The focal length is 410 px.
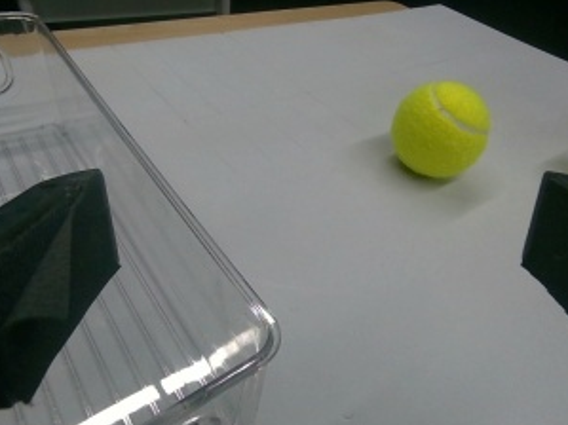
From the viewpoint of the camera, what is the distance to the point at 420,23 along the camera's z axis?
23.13 inches

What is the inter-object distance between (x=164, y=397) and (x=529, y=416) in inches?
6.14

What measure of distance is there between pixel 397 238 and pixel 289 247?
0.068 metres

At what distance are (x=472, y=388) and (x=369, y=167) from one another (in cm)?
16.4

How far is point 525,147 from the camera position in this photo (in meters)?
0.353

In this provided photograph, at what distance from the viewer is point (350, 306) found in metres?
0.208

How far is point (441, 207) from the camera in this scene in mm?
276

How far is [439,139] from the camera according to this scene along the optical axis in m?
0.262

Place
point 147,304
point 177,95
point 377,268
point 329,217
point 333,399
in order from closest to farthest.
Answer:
1. point 333,399
2. point 147,304
3. point 377,268
4. point 329,217
5. point 177,95

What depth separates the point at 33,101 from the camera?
0.273 meters

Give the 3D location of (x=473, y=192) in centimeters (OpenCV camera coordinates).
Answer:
(13.8, -1.4, 29.3)

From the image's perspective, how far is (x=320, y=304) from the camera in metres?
0.207

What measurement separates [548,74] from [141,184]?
54.0cm

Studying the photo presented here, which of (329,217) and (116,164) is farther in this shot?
(329,217)

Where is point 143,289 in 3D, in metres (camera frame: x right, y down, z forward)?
(-0.067, 0.037, 0.201)

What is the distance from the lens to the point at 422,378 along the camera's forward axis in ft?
0.601

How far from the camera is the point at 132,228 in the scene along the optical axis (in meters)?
0.228

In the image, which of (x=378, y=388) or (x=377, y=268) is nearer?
(x=378, y=388)

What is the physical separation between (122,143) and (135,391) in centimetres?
10.0

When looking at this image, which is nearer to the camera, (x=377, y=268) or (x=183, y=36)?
(x=377, y=268)

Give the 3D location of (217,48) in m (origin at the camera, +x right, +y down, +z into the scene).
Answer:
(-0.068, -0.169, 0.426)

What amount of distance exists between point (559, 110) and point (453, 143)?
0.818 ft

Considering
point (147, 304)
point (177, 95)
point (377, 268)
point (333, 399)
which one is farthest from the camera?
point (177, 95)
